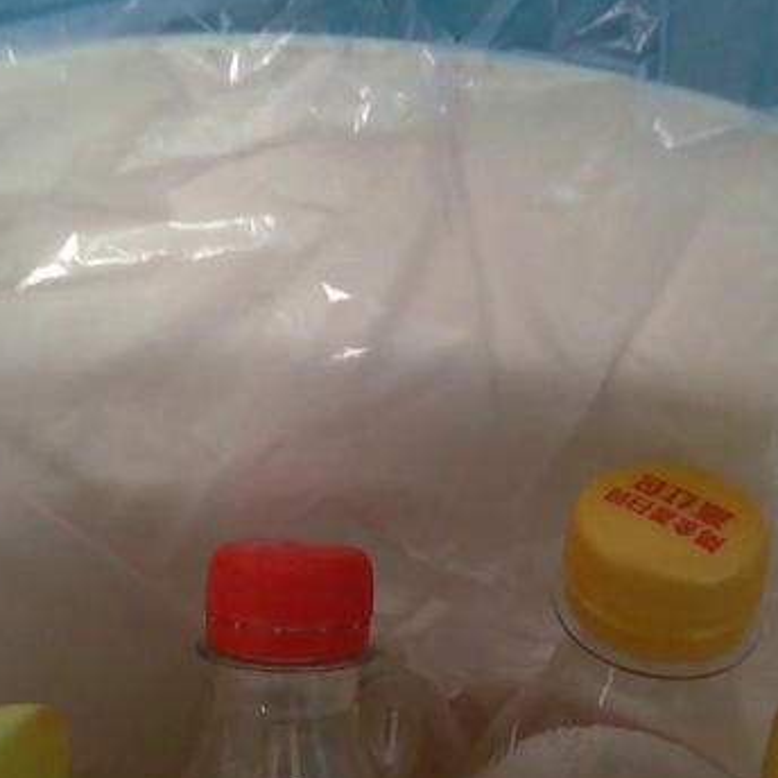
The red cap has a depth from the camera of 152 mm.
The red cap measures 29 mm across.
